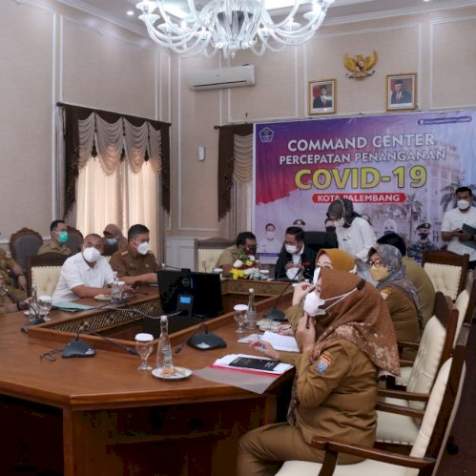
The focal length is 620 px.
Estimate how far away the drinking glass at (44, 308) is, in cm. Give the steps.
Edges: (44, 295), (44, 321)
Physical size parallel to the image plane ≈ 14.1 cm
Size in the image = 321 - 295 = 26 px
Depth = focal length * physical size / size in the image = 620 * 14.1 / 26 = 336.2 cm
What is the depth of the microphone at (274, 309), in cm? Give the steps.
Edges: (283, 281), (275, 321)
Physical size parallel to the image plane ≈ 23.0 cm
Size in the image = sqrt((283 - 275)^2 + (321 - 281)^2) = 41 px
Depth = focal length * physical size / size in the image = 620 * 23.0 / 41 = 347.8 cm
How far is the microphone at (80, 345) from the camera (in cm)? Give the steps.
Edges: (61, 351), (95, 351)
Physical size parallel to the image plane ≈ 14.7 cm
Size in the image = 95 - 61 = 34 px
Depth = focal length * physical size / size in the image = 620 * 14.7 / 34 = 268.1 cm
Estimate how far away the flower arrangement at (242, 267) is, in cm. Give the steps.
Edges: (229, 272), (259, 272)
Physical size parallel to the image plane ≈ 25.3 cm
Size in the image = 259 - 229 = 30 px
Depth = focal length * physical size / size in the image = 620 * 25.3 / 30 = 522.9 cm
